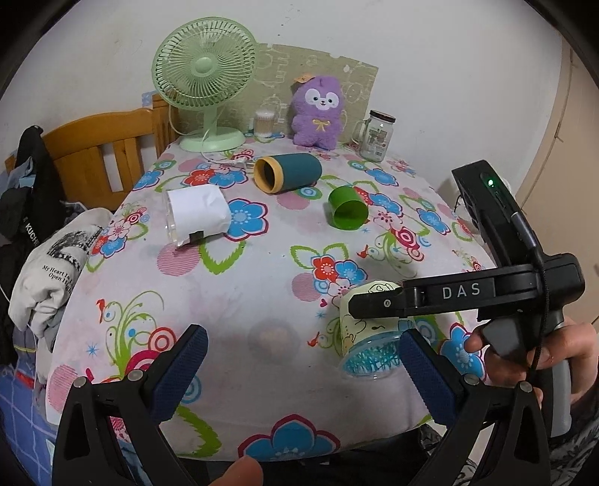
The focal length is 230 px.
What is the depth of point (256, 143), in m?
0.531
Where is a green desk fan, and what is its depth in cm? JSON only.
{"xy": [204, 74], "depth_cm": 29.8}
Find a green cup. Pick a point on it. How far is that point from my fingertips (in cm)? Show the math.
Where the fingertips would meet: pixel (300, 320), depth ≈ 13.1 cm
Green cup: pixel (356, 215), depth ≈ 33.7 cm
Forward = object depth - fingertip depth = 33.7 - 13.1 = 20.6 cm
Right of the fingertips ≈ 8.4 cm
Down from the fingertips ≈ -10.4 cm
Total distance = sqrt(forward^2 + right^2 + down^2) = sqrt(20.6^2 + 8.4^2 + (-10.4)^2) = 24.6 cm
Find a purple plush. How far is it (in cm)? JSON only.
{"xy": [317, 103], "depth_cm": 49.1}
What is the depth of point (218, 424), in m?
0.139
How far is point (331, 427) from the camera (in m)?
0.152
